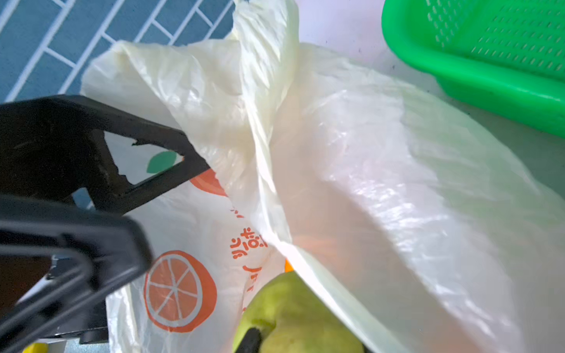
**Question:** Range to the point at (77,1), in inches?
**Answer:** 16.1 in

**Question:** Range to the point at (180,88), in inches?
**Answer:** 4.9 in

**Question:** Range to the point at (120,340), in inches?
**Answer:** 6.8 in

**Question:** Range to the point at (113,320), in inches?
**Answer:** 7.1 in

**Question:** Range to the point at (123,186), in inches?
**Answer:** 5.3 in

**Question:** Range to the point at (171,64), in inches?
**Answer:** 5.0 in

